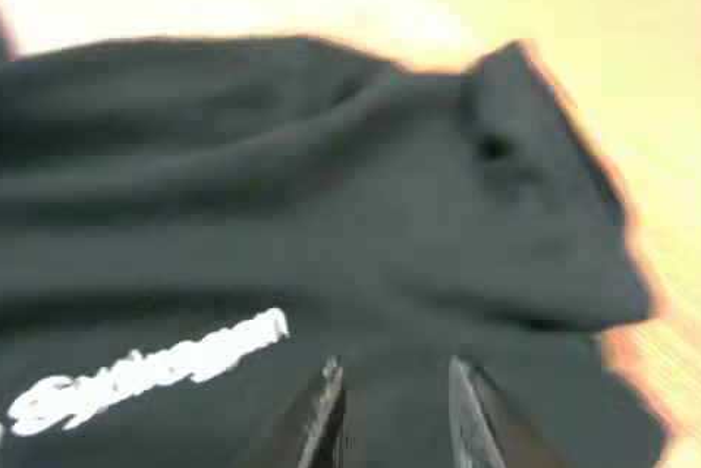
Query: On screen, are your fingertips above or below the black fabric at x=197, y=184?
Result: below
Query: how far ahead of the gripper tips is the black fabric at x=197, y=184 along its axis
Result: 7.6 cm
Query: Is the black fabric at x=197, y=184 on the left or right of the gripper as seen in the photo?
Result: left
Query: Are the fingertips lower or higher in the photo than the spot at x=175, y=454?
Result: higher
